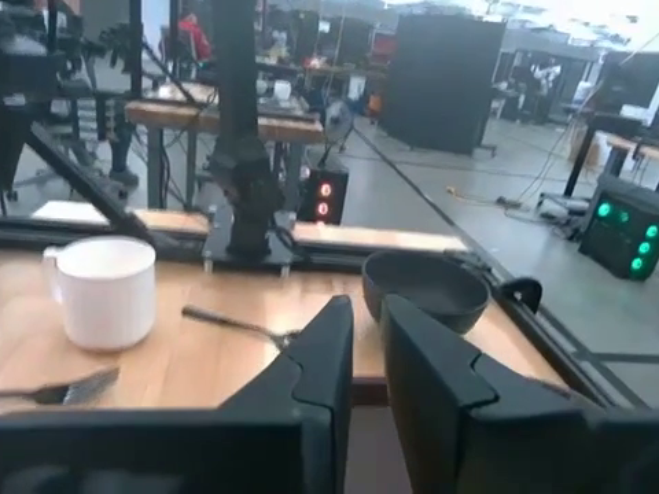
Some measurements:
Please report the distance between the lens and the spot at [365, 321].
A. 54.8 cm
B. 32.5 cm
A.
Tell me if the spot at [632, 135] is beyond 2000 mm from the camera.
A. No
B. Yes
B.
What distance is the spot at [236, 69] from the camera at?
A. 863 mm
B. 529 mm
B.
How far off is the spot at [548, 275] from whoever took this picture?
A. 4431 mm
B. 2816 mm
B.
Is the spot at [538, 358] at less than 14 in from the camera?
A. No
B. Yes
A.
